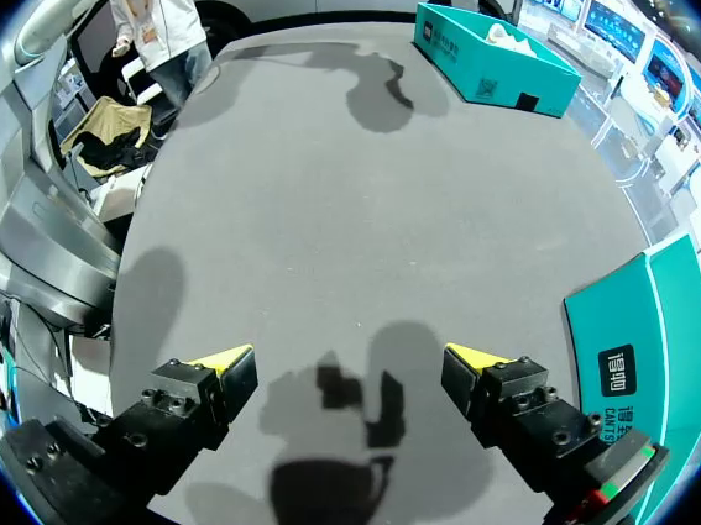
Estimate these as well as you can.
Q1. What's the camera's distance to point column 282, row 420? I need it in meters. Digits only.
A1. 0.217

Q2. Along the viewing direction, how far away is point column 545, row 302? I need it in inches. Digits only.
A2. 9.9

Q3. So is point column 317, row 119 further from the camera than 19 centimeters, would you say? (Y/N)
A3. Y

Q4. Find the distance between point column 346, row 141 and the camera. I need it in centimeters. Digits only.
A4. 35.8

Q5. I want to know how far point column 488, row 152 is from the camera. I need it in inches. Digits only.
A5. 13.7

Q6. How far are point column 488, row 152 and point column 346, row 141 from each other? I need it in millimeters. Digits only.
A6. 226

